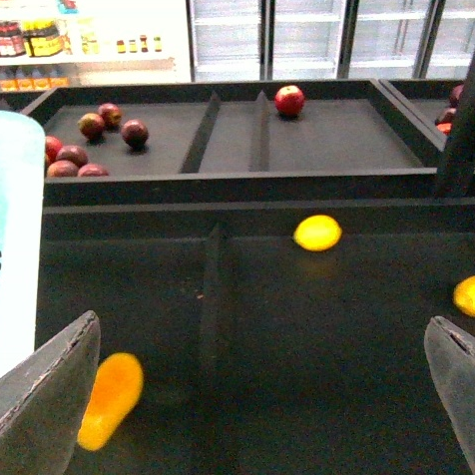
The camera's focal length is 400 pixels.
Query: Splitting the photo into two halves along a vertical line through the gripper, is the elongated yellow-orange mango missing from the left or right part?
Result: right
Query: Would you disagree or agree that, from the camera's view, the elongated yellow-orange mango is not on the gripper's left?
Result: disagree
